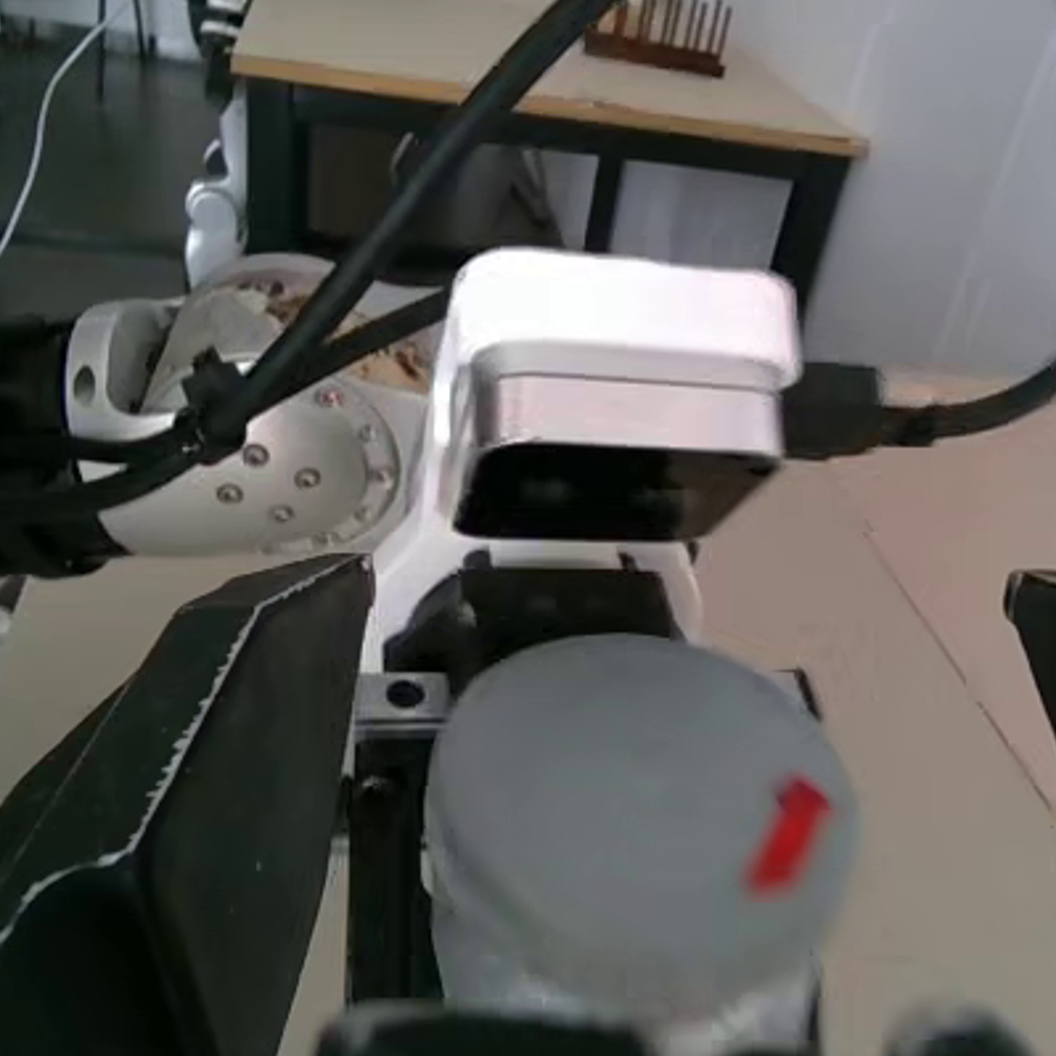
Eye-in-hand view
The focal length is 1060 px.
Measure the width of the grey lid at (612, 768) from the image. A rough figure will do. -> ~2 in
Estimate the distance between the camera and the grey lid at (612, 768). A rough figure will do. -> ~5 in
